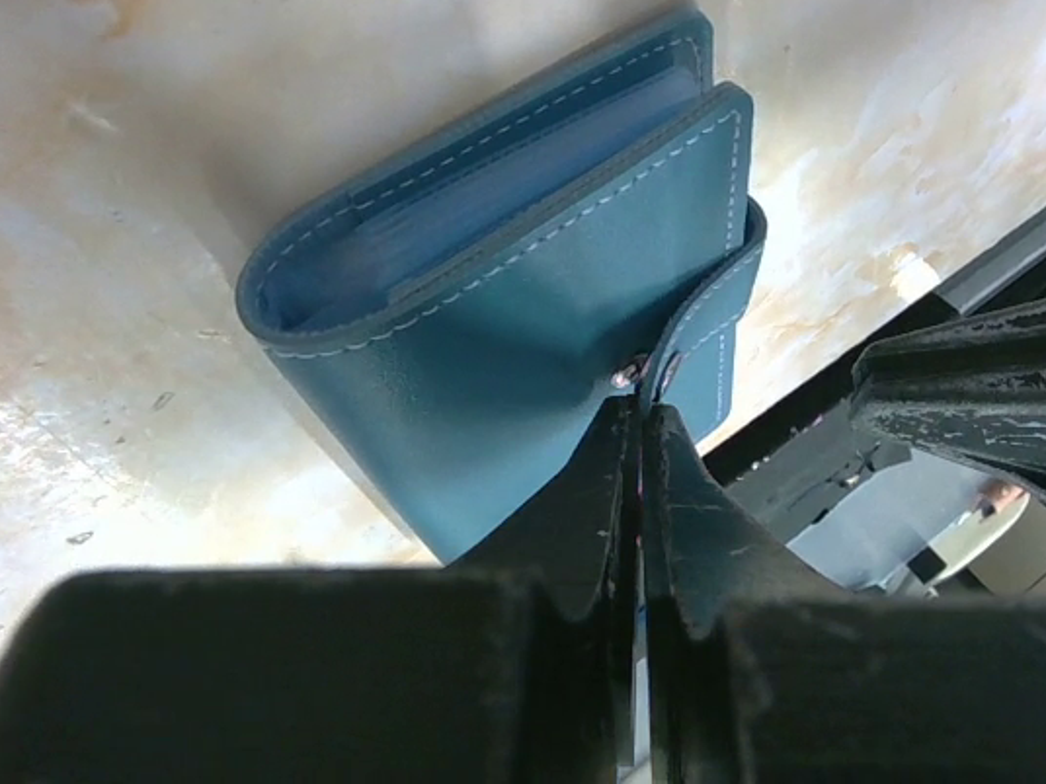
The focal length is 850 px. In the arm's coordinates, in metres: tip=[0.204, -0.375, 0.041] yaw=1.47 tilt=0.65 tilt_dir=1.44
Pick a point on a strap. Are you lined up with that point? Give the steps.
Strap: at (701, 336)
Going straight down, the gripper lands at: (552, 328)
Gap right in the picture ≈ 0.017 m
Gap up in the picture ≈ 0.008 m
Picture right, in the arm's axes = (cos(yaw), sin(yaw)) = (cos(1.47), sin(1.47)) = (0.101, 0.995)
Picture up, in the arm's axes = (-sin(yaw), cos(yaw)) = (-0.995, 0.101)
Move = gap right * picture right + gap up * picture up = 0.017 * (0.101, 0.995) + 0.008 * (-0.995, 0.101) = (-0.006, 0.018) m
Goal = tip + move = (0.204, -0.375) + (-0.006, 0.018) = (0.198, -0.357) m
Distance to move = sqrt((-0.006)^2 + 0.018^2) = 0.019 m
Lined up (within 0.02 m)? 0.019 < 0.02, so yes
